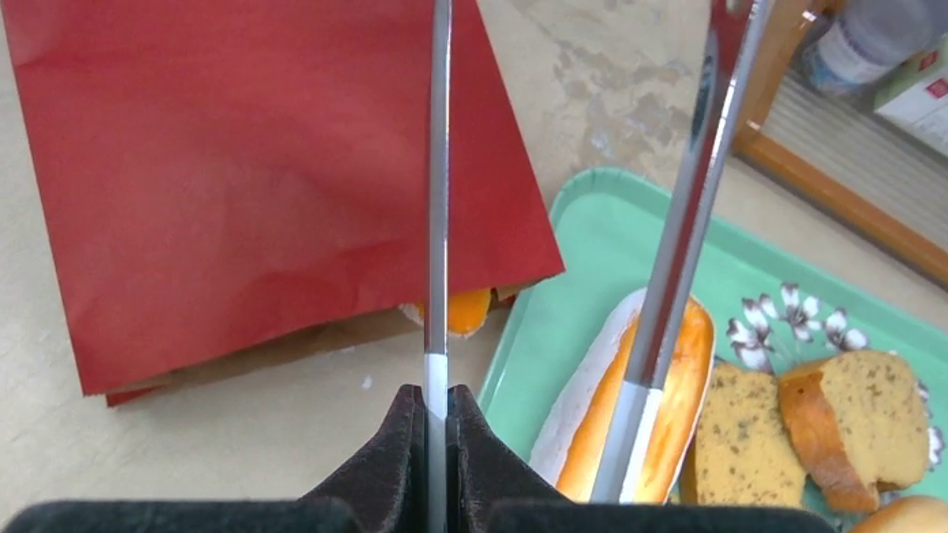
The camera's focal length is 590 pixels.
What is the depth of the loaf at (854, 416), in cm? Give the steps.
True size ~ 9.0 cm
Edges: (836, 356), (879, 496)
Apparent size = sqrt((879 - 836)**2 + (496 - 356)**2) = 146 px
Distance = focal length * true size / apparent size = 590 * 9.0 / 146 = 36.4 cm
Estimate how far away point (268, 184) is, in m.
0.28
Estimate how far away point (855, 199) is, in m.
0.42
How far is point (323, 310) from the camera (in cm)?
26.6
